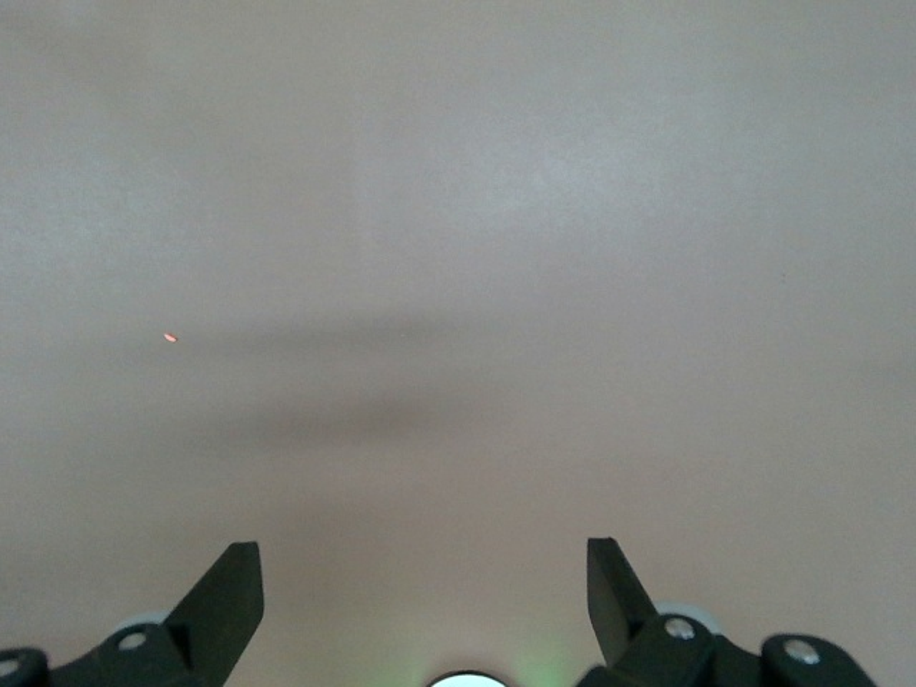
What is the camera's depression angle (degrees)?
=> 79
